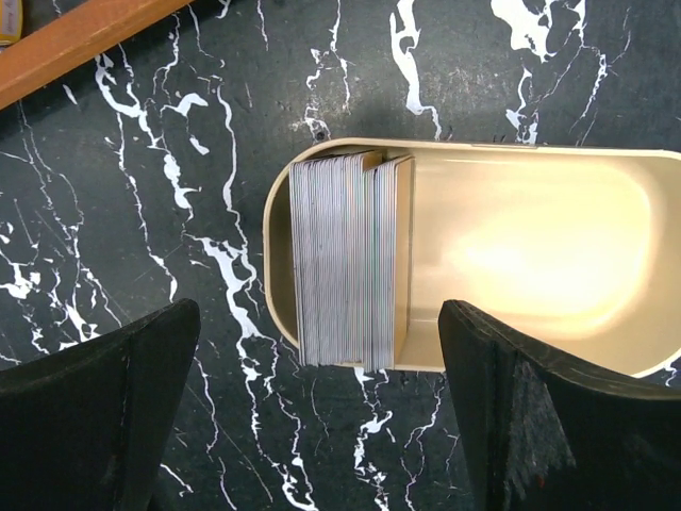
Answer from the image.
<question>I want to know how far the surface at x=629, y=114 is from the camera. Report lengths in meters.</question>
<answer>I'd say 0.192 m.</answer>
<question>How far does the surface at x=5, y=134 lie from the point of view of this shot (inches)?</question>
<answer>Close to 8.5 in.</answer>
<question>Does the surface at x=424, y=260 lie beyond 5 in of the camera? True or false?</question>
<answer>True</answer>
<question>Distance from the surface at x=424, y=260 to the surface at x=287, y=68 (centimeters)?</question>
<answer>That's roughly 11.4 cm.</answer>
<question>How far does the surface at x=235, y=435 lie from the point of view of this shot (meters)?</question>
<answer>About 0.264 m.</answer>
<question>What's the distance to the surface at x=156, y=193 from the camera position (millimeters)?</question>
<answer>Approximately 220 mm.</answer>
